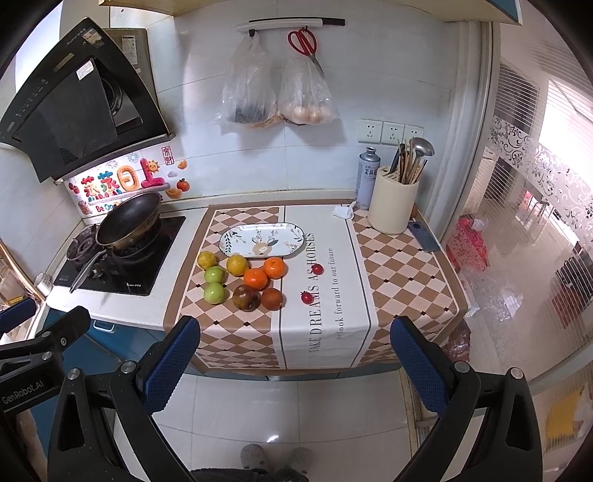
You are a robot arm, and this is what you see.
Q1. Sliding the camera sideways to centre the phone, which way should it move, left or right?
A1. Right.

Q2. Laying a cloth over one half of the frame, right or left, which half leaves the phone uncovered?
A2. Left.

